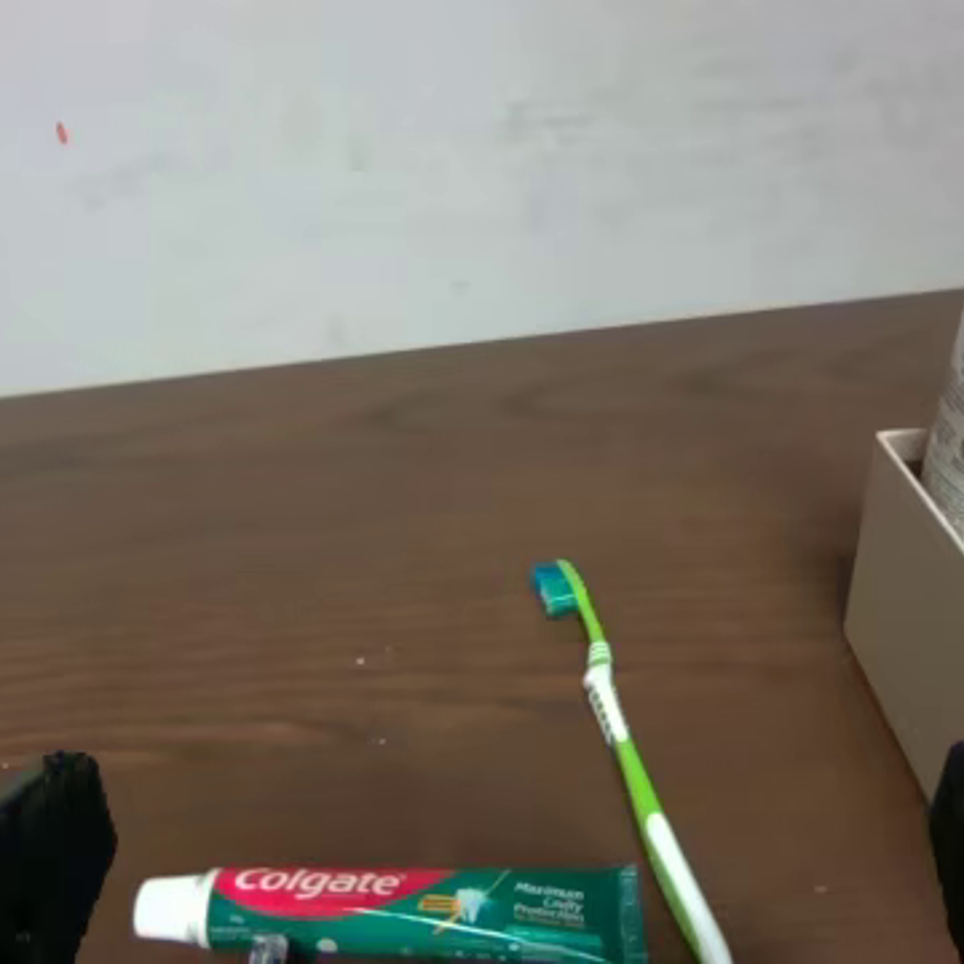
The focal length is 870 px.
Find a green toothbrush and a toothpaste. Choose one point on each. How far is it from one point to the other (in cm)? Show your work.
Green toothbrush: at (560, 587), depth ≈ 37.5 cm
Toothpaste: at (488, 914), depth ≈ 24.3 cm
Difference in the image plane ≈ 8.2 cm
Depth difference = 37.5 - 24.3 = 13.2 cm
Distance = √(difference in the image plane² + depth difference²) = √(8.2² + 13.2²) = 15.5 cm
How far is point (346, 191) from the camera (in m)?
0.562
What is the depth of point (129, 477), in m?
0.500
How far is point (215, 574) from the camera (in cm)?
41.7
